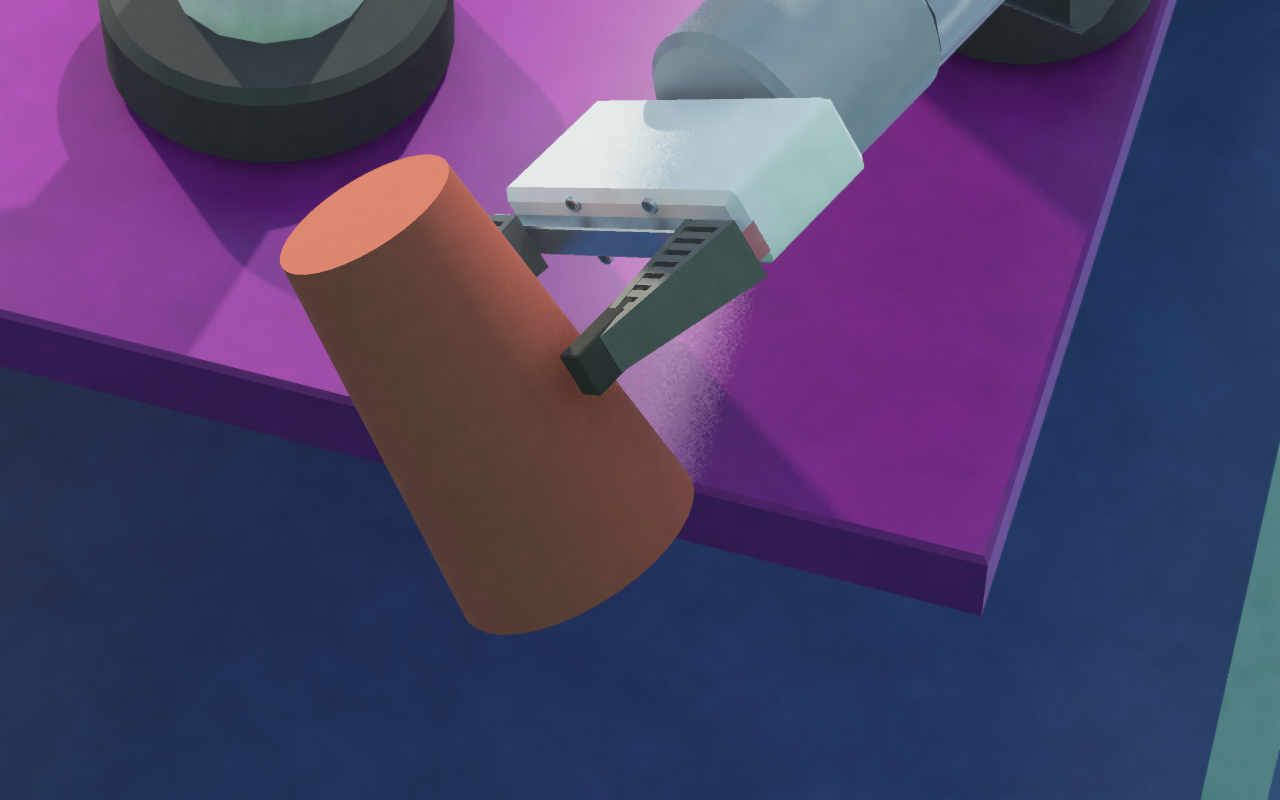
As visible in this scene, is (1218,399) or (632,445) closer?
(632,445)

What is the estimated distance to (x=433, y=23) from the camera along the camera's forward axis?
4.030 feet

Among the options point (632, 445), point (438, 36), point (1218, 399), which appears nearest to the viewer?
point (632, 445)

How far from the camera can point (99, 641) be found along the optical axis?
1.98 m

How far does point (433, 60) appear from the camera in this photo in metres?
1.24

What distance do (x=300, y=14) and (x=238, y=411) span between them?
0.436 feet

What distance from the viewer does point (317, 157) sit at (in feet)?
4.03

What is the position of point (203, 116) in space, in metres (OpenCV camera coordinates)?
(-0.143, -0.093, 1.215)

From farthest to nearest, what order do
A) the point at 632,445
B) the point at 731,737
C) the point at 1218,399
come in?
the point at 1218,399, the point at 731,737, the point at 632,445

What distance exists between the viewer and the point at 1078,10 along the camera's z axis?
1.08 m

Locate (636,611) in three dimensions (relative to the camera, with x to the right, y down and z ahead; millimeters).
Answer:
(-2, 114, 1994)

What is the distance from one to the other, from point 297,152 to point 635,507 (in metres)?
0.29

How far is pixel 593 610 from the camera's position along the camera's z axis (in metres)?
2.00

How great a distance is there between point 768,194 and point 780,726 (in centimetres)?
99.5

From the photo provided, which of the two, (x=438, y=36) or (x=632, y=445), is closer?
(x=632, y=445)

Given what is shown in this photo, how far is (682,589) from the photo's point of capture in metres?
2.00

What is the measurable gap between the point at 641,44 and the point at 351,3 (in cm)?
10.6

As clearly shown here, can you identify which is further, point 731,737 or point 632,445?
point 731,737

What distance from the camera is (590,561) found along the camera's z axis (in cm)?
97.4

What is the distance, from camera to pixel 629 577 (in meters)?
0.98

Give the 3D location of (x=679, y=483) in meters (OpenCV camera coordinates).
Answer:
(0.011, 0.022, 0.995)

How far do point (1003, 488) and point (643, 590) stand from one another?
86.7 centimetres

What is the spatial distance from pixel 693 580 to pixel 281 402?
846 millimetres
